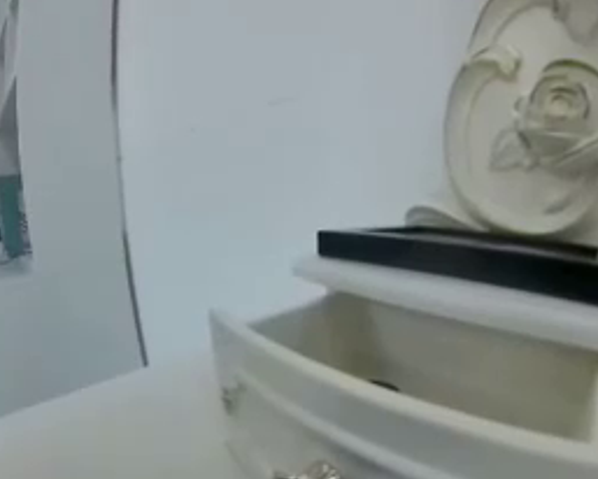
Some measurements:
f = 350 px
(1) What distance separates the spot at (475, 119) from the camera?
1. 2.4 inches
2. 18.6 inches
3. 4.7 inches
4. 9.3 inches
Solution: 4.
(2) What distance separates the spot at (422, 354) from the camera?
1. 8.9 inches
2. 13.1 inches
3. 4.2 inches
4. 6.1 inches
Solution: 4.
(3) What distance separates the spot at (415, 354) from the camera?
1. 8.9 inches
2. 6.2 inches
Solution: 2.
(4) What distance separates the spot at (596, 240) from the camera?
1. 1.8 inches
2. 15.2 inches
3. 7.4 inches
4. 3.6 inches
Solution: 3.
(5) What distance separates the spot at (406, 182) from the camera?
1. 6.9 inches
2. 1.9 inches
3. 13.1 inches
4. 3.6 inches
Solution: 3.
